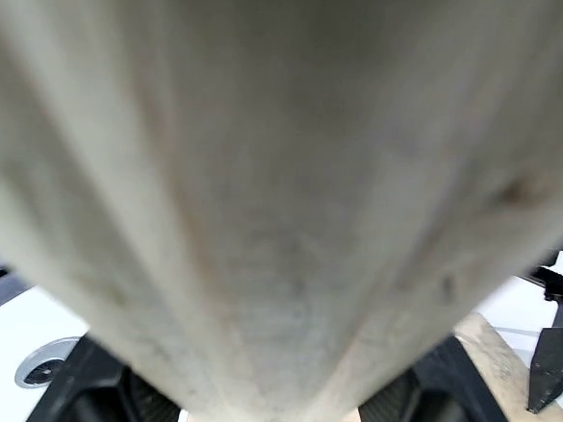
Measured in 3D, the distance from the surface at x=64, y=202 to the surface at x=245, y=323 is 0.048 m.
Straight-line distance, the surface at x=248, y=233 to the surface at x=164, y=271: 0.020 m.
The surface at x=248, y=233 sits 0.064 m from the camera.
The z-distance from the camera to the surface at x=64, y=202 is 0.064 m.
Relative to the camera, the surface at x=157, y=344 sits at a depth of 0.065 m.
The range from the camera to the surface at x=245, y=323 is 0.063 m.
